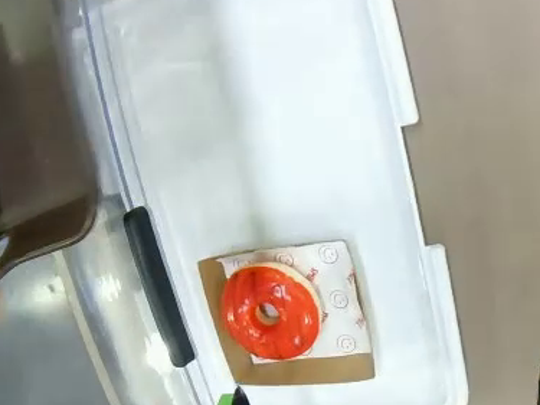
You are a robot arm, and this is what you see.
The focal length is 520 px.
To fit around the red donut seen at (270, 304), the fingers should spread 8.5 centimetres.
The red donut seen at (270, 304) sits 42.6 centimetres from the camera.
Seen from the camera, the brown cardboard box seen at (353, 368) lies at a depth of 45.1 centimetres.
